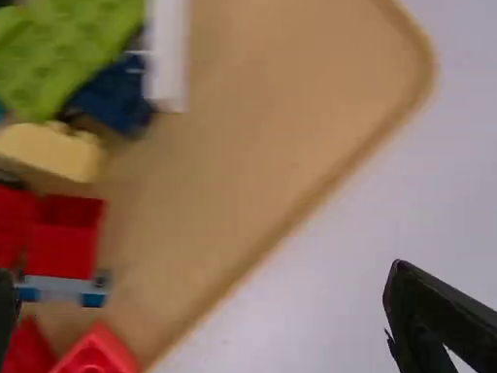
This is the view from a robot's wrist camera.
**Question:** State the lateral offset of the pale-yellow plastic block at (49, 148) with respect to the gripper tips.
A) 72 mm to the right
B) 72 mm to the left
**Answer:** B

**Question:** How far forward, along the gripper's axis, is the pale-yellow plastic block at (49, 148) from the tips of the jaws?
A) 200 mm
B) 92 mm
C) 437 mm
**Answer:** B

